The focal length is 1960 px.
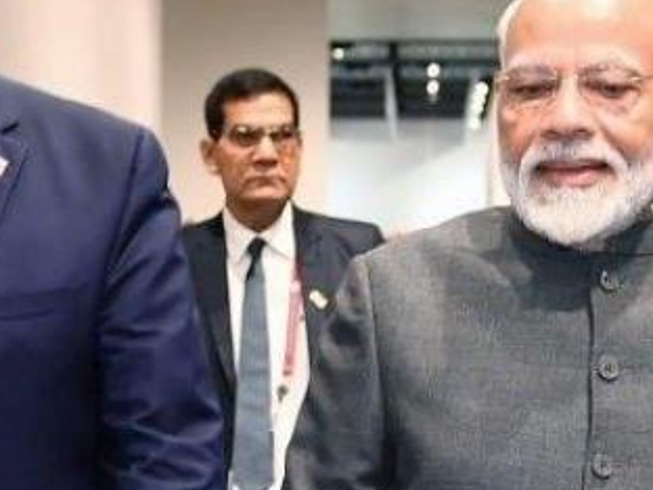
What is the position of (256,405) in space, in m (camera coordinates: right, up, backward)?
(-0.16, -0.36, -4.44)

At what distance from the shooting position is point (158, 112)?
42.6 ft

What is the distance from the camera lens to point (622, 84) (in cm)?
213

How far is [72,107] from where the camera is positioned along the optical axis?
2.16 meters

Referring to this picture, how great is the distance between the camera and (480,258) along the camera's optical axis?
220cm

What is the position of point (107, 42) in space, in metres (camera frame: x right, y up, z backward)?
(-1.16, 1.07, -10.29)

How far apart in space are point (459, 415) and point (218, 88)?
116 inches

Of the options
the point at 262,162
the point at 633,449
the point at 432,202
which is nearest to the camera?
the point at 633,449

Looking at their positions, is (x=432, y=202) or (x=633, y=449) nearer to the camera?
(x=633, y=449)

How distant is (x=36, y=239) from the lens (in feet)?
6.70

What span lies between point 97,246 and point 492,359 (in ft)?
1.47

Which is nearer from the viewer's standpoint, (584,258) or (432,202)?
(584,258)

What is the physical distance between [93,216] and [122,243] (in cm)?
5

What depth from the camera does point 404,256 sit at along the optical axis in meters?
2.21

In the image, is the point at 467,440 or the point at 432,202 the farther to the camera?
the point at 432,202

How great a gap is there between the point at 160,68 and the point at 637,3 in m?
11.4

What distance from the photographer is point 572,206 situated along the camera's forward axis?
2.12 metres

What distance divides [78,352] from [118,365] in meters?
0.05

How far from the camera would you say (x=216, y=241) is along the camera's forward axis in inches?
182

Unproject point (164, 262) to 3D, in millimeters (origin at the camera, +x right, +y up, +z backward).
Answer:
(-177, -19, -2128)

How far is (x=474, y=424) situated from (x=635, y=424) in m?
0.17

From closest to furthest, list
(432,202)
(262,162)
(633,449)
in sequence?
(633,449) → (262,162) → (432,202)

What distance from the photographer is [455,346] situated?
2.15m
